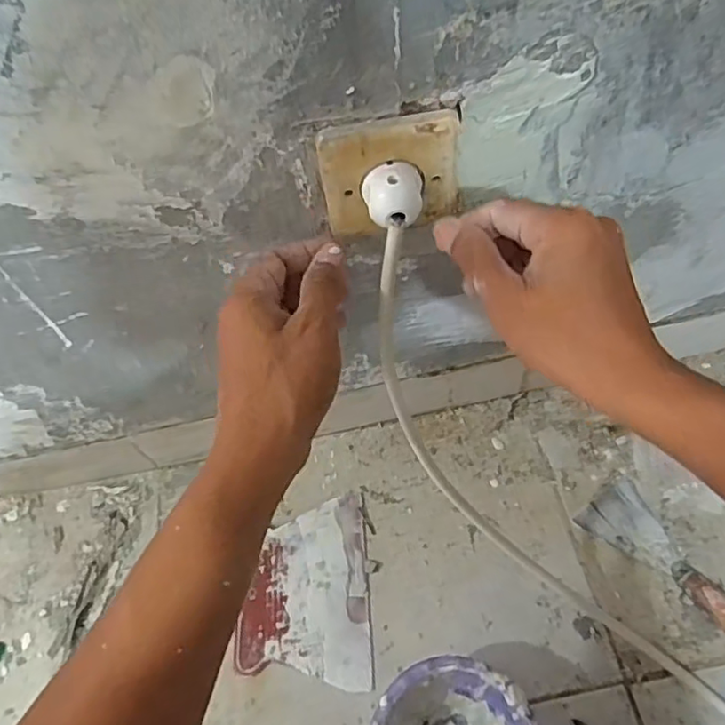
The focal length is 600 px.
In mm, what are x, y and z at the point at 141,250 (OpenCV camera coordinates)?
(-142, -72, 384)

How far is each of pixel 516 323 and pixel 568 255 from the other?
40 mm

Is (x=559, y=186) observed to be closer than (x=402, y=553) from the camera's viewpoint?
Yes

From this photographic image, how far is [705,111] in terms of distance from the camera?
1.182 ft

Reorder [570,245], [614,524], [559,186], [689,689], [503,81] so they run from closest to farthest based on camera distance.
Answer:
[570,245], [503,81], [559,186], [689,689], [614,524]

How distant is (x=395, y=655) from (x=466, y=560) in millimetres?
106

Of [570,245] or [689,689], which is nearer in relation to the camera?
[570,245]

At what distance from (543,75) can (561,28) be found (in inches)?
1.03

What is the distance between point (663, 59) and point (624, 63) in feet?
0.075

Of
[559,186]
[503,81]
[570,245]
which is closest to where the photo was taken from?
[570,245]

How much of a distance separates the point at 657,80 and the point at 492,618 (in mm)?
455

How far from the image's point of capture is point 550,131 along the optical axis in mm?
354

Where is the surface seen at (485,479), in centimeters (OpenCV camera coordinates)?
(12.7, 12.0, 62.4)

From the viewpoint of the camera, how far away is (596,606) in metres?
0.553

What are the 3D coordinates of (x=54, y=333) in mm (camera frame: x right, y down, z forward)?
(-223, -21, 437)

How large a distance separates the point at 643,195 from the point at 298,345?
27.4 cm

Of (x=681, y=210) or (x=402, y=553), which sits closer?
(x=681, y=210)

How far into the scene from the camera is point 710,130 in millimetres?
374

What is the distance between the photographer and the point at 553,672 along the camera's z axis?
0.531 m

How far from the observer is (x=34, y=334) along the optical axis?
1.417ft

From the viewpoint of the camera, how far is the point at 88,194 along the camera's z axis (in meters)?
0.340

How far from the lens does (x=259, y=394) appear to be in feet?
0.975

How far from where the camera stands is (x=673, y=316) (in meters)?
0.583
